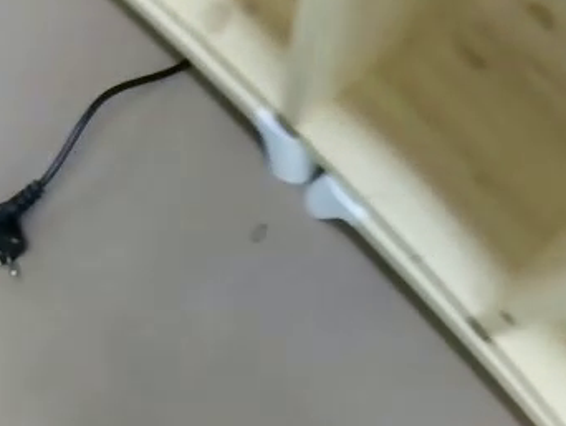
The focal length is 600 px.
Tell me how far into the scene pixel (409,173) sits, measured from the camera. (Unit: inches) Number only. 15.8
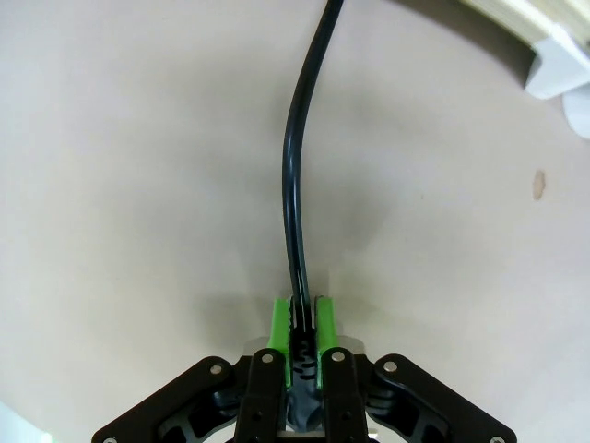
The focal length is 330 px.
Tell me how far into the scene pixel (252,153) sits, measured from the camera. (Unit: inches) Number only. 5.8
